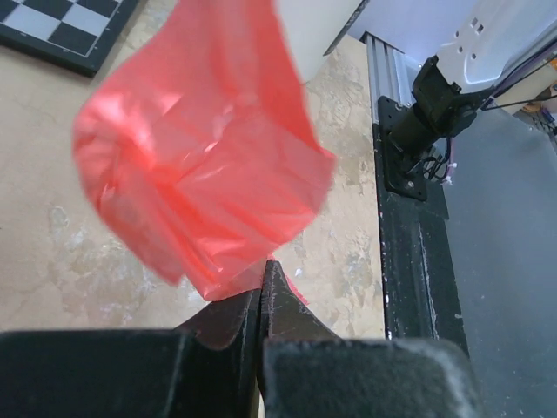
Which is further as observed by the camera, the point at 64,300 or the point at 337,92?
the point at 337,92

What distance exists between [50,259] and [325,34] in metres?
0.385

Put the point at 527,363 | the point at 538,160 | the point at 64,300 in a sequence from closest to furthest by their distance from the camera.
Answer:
the point at 64,300, the point at 527,363, the point at 538,160

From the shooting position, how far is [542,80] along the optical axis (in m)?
0.733

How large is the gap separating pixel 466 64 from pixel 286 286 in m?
0.389

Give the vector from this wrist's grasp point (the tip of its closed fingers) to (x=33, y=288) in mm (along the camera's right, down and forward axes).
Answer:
(-175, 32, 97)

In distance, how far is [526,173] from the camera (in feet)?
2.253

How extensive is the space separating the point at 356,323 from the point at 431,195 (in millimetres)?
256

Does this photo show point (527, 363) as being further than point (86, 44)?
Yes

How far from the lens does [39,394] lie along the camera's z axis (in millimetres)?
30

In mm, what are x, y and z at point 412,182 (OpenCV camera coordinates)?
(188, -43, 496)

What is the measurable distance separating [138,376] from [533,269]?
0.648m

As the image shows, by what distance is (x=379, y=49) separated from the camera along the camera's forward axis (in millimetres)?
682

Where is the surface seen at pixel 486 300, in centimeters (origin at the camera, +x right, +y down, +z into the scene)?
(27.1, 11.8, 44.8)

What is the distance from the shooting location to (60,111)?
0.320 meters

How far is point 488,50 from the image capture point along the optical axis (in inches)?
14.00

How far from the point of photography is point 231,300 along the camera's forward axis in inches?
3.87

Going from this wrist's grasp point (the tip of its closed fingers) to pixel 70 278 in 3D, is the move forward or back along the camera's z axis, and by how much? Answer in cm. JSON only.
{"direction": "forward", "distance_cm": 11.1}

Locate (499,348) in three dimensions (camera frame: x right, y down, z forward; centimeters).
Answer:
(26.7, 16.9, 41.5)

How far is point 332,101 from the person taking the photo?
527 millimetres

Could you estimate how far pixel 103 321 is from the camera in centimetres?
25.4

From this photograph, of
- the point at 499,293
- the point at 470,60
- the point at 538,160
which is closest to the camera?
the point at 470,60

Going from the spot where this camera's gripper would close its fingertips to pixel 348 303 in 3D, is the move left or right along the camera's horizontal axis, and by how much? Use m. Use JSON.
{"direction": "right", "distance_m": 0.077}

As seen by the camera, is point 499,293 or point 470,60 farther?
point 499,293

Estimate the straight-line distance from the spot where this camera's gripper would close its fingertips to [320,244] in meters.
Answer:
0.239

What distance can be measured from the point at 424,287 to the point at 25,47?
496 millimetres

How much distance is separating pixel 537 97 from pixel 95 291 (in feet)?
3.182
